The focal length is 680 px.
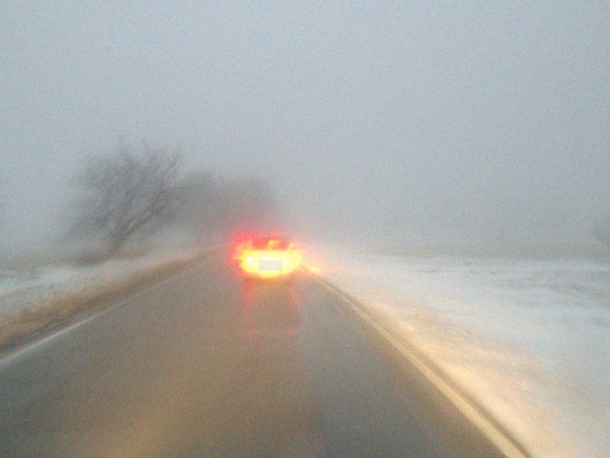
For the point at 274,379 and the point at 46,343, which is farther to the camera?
the point at 46,343

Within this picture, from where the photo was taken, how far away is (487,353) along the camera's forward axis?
881 cm

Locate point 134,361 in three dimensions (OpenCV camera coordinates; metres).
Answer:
(-2.01, 1.48, 8.07)

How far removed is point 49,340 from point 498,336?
6.82 metres

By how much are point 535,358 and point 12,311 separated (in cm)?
937

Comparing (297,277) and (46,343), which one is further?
(297,277)

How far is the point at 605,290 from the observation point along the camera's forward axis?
2147 cm

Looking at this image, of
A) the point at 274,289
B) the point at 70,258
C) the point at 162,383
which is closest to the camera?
the point at 162,383

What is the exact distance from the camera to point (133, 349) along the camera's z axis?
8.88 meters

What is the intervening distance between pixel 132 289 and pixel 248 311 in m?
6.60

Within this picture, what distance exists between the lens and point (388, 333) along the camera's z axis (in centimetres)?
1030

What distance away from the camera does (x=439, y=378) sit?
7.19m

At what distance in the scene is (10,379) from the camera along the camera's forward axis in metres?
7.08

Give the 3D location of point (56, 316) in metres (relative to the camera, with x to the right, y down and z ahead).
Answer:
(-4.68, 1.57, 12.89)

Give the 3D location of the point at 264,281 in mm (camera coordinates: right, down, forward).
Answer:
(-1224, 1523, 20839)

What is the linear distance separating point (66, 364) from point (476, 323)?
741 centimetres

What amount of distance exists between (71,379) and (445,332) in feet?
19.3

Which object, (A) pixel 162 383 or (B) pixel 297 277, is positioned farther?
(B) pixel 297 277

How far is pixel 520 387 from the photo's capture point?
672 cm

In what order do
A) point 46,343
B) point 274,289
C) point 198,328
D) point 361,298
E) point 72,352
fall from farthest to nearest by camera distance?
1. point 274,289
2. point 361,298
3. point 198,328
4. point 46,343
5. point 72,352

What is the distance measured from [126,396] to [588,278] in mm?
23674

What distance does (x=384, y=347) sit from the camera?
8.97 meters

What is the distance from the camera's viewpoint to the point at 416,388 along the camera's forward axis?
659cm
